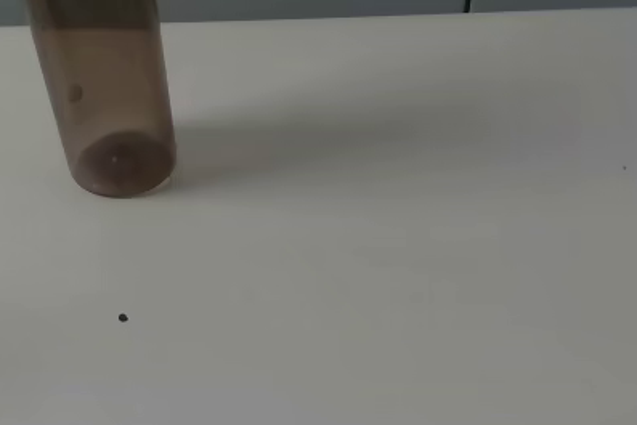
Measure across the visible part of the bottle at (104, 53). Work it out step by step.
Actual size ≈ 6.2 cm
Opposite edges: (41, 62), (160, 46)
Size in pixels = √((160 - 41)² + (62 - 46)²) = 120 px
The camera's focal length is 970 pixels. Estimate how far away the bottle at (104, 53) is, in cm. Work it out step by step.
Distance = focal length · actual size / size in pixels = 970 · 6.2 / 120 = 50.1 cm
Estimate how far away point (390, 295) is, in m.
0.502
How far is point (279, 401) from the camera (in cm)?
45.6
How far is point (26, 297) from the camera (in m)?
0.507
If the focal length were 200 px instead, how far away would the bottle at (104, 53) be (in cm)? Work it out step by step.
Distance = focal length · actual size / size in pixels = 200 · 6.2 / 120 = 10.3 cm
